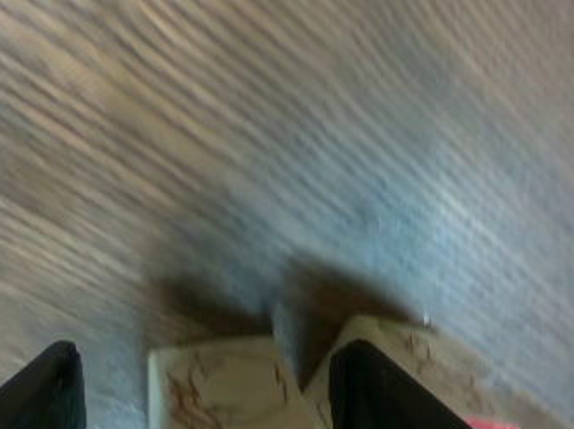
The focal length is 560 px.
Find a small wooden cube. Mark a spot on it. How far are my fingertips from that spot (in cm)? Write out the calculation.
Where the fingertips would meet: pixel (212, 371), depth ≈ 9.5 cm
Small wooden cube: pixel (233, 421), depth ≈ 10.8 cm
Ahead = object depth − fingertip depth = 10.8 − 9.5 = 1.3 cm
Right of the fingertips ≈ 0.4 cm
Down from the fingertips ≈ 1.4 cm
Total distance = √(ahead² + right² + down²) = √(1.3² + 0.4² + 1.4²) = 2.0 cm
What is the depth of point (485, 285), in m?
0.14
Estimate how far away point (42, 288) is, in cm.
11.5
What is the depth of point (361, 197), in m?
0.12
